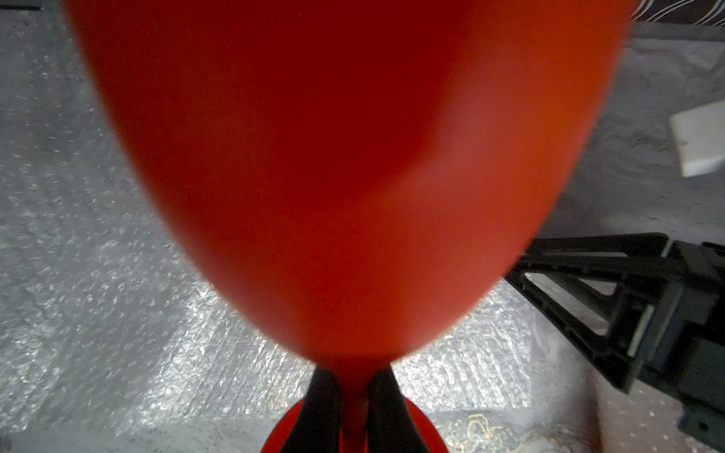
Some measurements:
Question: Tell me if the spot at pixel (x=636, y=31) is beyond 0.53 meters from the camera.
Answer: No

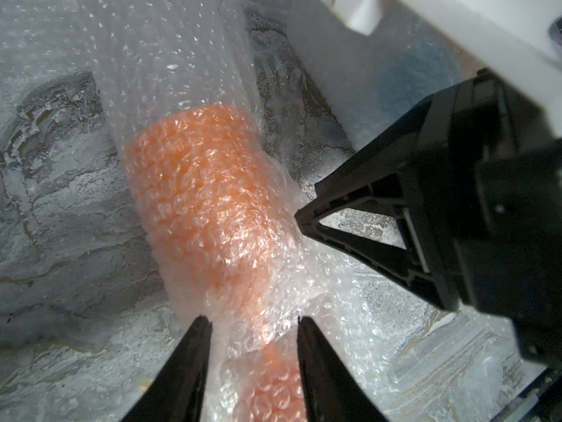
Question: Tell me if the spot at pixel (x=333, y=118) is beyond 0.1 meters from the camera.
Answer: Yes

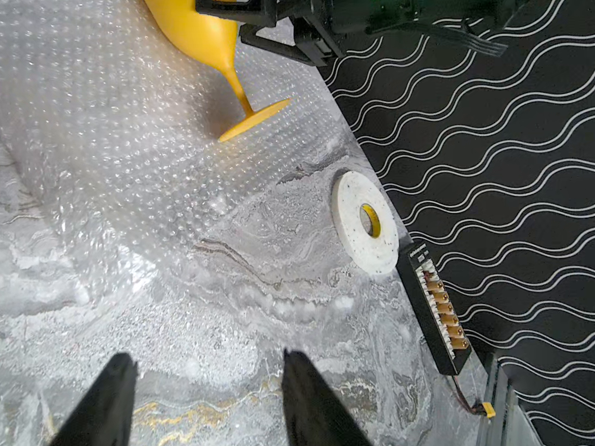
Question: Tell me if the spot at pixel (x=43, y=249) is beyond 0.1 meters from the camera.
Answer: Yes

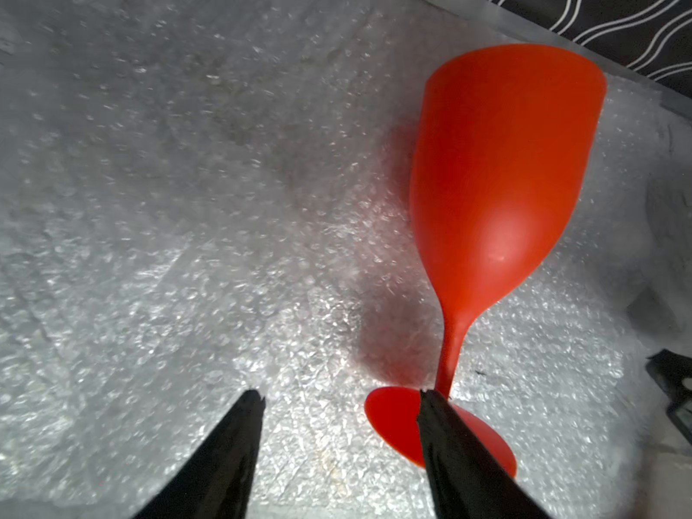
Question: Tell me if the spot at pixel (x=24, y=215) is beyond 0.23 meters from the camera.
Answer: No

